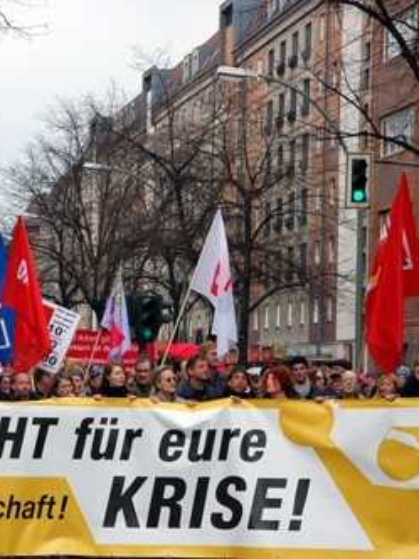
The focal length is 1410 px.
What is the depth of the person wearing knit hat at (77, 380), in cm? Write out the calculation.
Endpoints: (73, 367), (82, 396)
Real size ≈ 28.1 cm
Apparent size = √((82 − 73)² + (396 − 367)²) = 30 px
Depth = focal length × real size / apparent size = 1410 × 28.1 / 30 = 1320.7 cm
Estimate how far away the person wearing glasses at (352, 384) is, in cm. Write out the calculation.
Endpoints: (350, 370), (350, 399)
Real size ≈ 26.5 cm
Apparent size = 399 − 370 = 29 px
Depth = focal length × real size / apparent size = 1410 × 26.5 / 29 = 1288.4 cm
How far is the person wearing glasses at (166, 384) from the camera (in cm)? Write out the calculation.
Endpoints: (169, 365), (169, 402)
Real size ≈ 30.0 cm
Apparent size = 402 − 365 = 37 px
Depth = focal length × real size / apparent size = 1410 × 30.0 / 37 = 1143.2 cm
